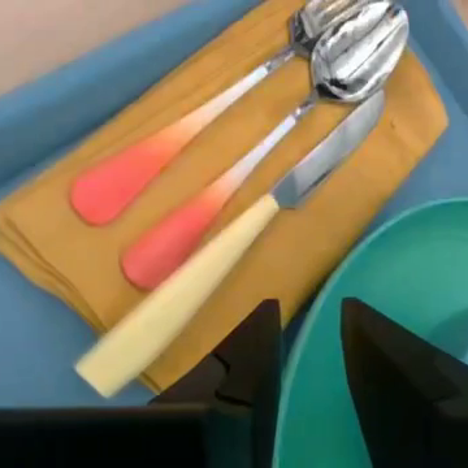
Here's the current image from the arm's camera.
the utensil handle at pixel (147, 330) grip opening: 2 cm
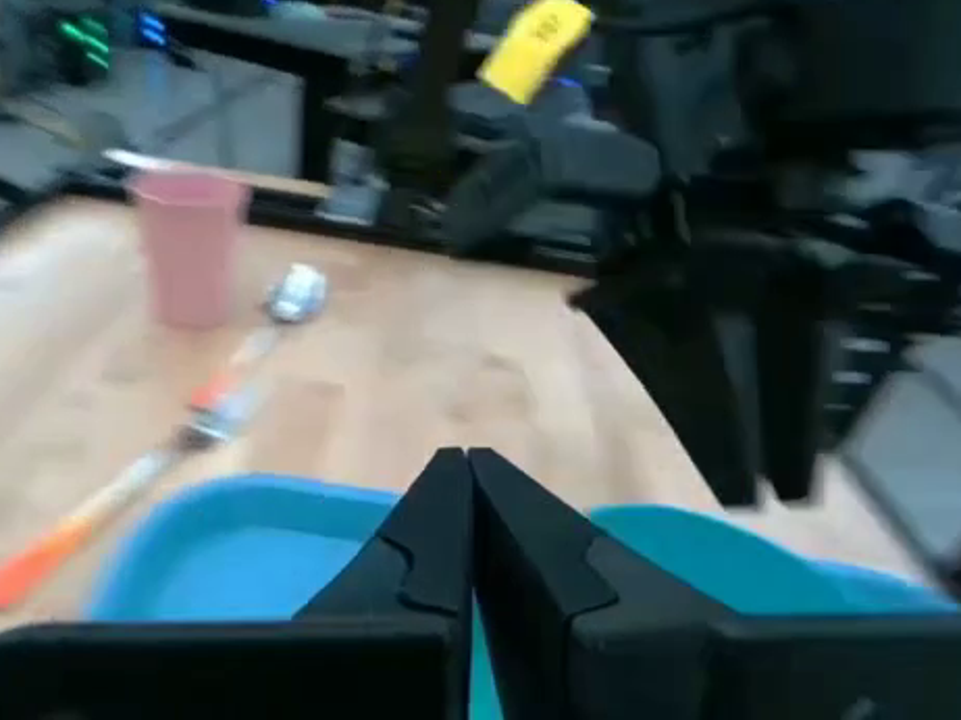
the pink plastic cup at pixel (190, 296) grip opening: 7 cm
